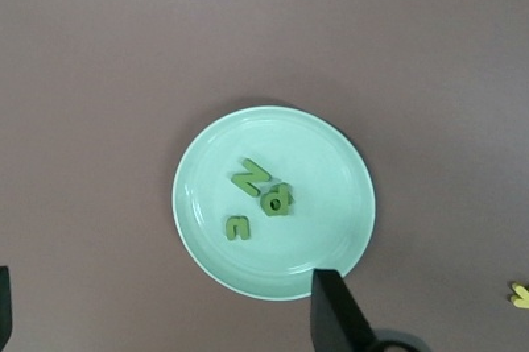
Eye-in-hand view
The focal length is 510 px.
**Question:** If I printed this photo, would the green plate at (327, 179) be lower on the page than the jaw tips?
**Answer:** no

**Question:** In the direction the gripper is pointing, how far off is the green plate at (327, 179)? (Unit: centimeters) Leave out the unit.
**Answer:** 34.8

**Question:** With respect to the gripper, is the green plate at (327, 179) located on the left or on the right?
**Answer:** right

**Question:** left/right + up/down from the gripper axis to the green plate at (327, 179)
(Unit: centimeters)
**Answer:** right by 14.6 / down by 4.5

